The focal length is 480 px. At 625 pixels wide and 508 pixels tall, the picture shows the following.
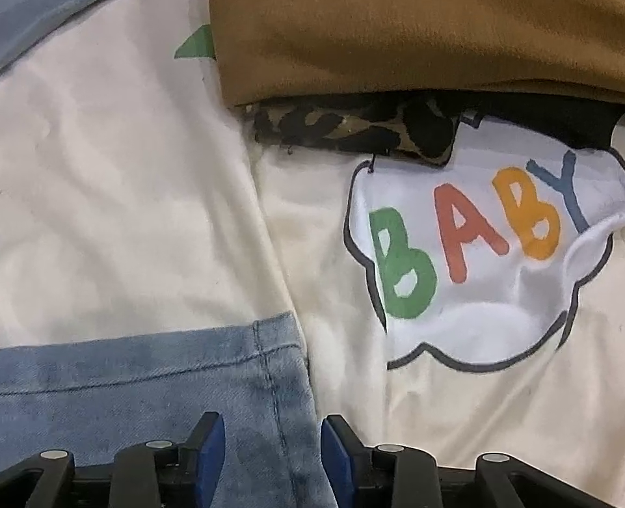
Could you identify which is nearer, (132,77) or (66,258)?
(66,258)

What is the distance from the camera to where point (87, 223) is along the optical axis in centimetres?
23.0

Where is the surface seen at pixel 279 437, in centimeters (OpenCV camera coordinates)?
(-1.3, 7.2, 18.0)

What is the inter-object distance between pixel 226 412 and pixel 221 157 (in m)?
0.12

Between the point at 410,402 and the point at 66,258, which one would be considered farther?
the point at 66,258

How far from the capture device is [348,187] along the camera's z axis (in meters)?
0.22

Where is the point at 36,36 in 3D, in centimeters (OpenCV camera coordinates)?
(-20.1, -16.9, 29.3)

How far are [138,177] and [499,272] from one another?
18.1 centimetres

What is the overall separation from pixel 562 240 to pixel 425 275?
7.1cm

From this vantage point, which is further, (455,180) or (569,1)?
(455,180)

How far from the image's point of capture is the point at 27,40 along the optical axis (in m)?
0.29

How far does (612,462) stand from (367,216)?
157 millimetres

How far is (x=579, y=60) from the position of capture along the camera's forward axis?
0.17 m

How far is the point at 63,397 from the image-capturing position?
192 millimetres

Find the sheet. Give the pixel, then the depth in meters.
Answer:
[92,195], 0.236 meters

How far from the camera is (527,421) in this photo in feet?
0.60

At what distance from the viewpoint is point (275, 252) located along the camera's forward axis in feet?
0.69

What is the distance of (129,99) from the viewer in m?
0.26
